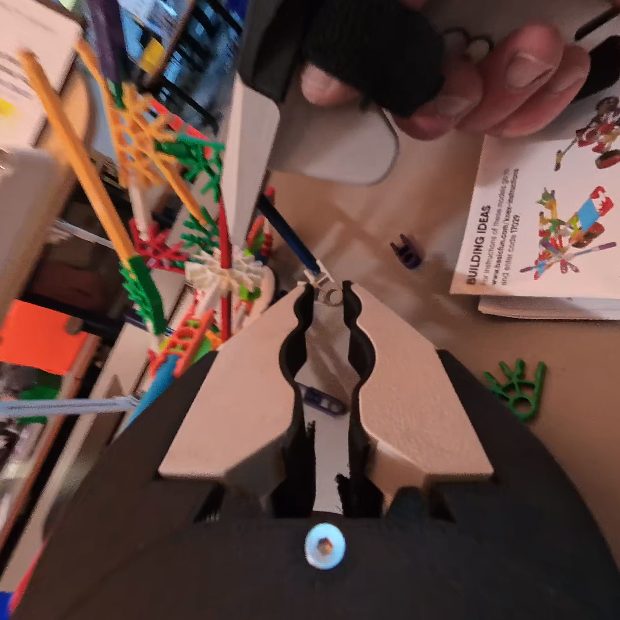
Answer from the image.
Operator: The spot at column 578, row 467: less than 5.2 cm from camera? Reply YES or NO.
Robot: NO
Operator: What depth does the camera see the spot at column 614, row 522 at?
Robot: 9.7 cm
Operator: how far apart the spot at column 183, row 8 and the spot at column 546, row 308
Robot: 493.6 cm
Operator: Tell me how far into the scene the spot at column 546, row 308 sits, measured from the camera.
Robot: 13.2 cm
